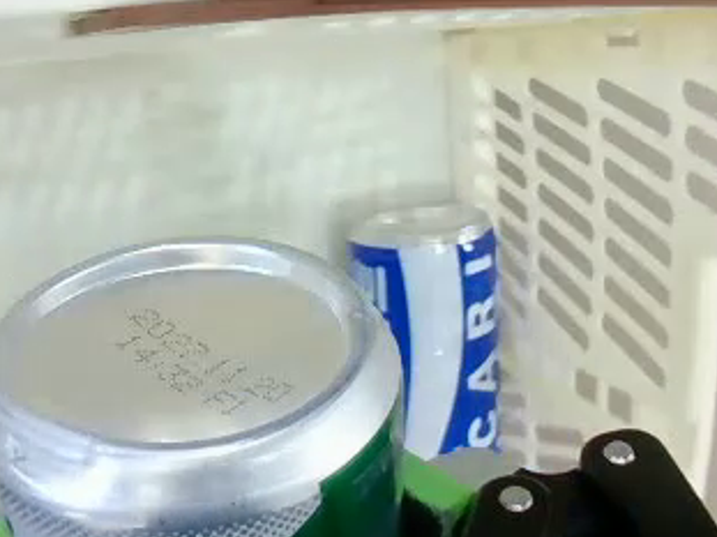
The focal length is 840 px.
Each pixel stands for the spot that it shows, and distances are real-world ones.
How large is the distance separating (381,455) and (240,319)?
2.6 centimetres

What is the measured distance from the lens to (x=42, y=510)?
9.6 centimetres

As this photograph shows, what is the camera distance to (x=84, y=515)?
0.307 ft

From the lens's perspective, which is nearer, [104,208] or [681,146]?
[681,146]

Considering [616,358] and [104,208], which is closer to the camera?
[616,358]

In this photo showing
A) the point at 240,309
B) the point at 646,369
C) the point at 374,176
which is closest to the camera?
the point at 240,309

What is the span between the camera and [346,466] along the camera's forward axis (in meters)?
0.101

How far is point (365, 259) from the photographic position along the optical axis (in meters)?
0.282

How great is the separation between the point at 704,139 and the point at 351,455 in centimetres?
13.9

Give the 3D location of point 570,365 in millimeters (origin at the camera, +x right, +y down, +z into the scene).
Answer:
(70, 33, 271)

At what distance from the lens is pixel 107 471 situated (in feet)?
0.305

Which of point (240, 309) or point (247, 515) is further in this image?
point (240, 309)

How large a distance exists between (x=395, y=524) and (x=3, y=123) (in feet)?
0.681

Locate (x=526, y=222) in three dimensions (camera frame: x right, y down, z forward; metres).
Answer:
(0.058, -0.015, 0.284)

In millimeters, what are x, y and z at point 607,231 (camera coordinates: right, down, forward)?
(75, -10, 243)

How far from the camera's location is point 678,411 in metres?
0.221

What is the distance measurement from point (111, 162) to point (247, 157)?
4.8 centimetres

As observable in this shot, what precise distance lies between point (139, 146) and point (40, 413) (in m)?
0.193

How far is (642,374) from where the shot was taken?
0.770 feet

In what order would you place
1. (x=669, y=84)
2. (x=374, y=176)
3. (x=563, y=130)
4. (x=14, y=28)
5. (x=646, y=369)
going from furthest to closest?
(x=374, y=176)
(x=563, y=130)
(x=646, y=369)
(x=669, y=84)
(x=14, y=28)

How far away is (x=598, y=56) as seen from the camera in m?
0.230

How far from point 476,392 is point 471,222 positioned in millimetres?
59

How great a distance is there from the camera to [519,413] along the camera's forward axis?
304 millimetres
